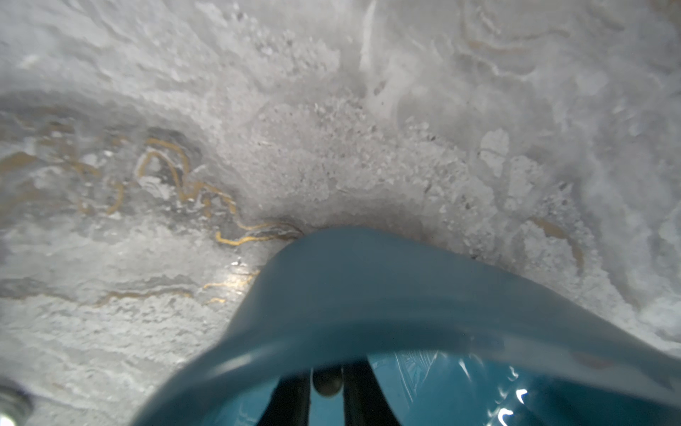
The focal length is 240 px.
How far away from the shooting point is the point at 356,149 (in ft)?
0.29

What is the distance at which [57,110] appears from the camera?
79mm

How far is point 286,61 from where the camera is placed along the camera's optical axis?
0.08 m

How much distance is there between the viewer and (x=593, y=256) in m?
0.11

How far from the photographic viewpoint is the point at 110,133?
0.08 metres

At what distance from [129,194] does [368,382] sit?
10.0 centimetres

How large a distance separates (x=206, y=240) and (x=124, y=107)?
0.05m

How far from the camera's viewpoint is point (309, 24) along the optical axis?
3.04 inches

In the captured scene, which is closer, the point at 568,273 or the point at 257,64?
the point at 257,64

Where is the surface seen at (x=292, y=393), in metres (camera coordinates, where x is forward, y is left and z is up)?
(0.065, 0.010, -0.047)

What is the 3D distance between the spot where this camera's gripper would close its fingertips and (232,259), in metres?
0.05

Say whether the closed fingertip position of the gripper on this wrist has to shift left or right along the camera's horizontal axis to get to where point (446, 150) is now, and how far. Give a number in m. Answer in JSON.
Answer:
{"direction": "right", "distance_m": 0.043}

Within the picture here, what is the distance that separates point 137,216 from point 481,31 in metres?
0.14

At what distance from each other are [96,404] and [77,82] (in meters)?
0.13

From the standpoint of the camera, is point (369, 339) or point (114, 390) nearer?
point (369, 339)

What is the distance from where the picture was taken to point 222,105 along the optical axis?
8.1 cm

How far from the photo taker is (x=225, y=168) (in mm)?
87

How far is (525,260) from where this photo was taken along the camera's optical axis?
10.4cm

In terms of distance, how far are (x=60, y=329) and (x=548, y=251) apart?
210 mm

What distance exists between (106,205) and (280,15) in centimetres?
8.8

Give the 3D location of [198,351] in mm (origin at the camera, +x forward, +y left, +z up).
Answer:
(106, 59, -59)

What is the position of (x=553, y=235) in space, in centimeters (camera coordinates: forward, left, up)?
(10.2, -9.6, -1.1)

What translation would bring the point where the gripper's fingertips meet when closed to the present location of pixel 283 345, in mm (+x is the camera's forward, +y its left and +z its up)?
(-20, 15, 10)

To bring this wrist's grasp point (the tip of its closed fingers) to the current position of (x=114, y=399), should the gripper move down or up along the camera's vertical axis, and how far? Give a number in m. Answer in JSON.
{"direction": "down", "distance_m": 0.032}

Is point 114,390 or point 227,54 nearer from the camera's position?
point 227,54
